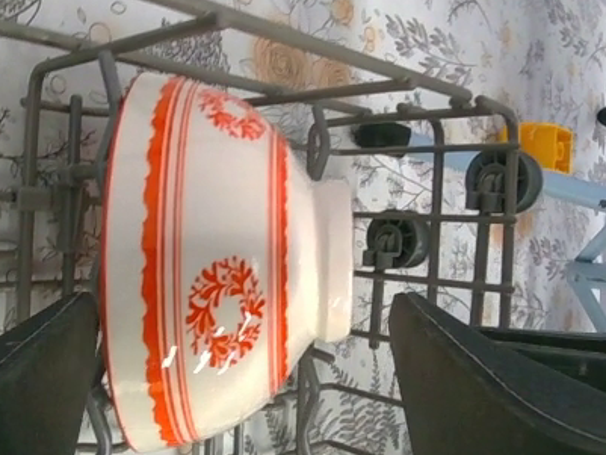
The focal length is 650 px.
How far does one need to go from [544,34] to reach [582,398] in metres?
0.517

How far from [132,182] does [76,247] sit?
7.7 centimetres

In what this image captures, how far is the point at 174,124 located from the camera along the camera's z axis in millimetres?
159

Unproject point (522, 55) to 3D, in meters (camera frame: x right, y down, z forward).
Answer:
(0.168, -0.133, 0.511)

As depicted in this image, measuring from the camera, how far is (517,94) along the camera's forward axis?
50.8 centimetres

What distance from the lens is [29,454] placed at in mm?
102

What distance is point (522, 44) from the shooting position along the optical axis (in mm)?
510

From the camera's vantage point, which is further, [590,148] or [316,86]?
[590,148]

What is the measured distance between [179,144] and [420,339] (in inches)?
2.88

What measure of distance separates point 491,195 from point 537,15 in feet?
1.043

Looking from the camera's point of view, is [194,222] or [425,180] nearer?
[194,222]

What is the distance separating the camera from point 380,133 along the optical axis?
34.2 centimetres

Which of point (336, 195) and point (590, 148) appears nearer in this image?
point (336, 195)

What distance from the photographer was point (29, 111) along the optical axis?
0.664 feet

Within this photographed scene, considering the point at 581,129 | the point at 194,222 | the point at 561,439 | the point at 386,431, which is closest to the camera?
the point at 561,439

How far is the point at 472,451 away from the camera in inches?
3.90

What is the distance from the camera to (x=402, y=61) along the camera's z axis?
38.2 cm

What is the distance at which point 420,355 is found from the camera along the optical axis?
0.413ft

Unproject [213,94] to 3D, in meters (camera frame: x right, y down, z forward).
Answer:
(-0.025, -0.037, 0.178)

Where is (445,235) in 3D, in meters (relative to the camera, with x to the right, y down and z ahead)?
(0.091, 0.005, 0.430)

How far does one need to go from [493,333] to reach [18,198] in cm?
16.1

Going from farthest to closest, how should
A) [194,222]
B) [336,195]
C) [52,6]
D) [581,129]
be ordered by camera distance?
[581,129]
[52,6]
[336,195]
[194,222]

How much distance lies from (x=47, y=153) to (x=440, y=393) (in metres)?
0.161
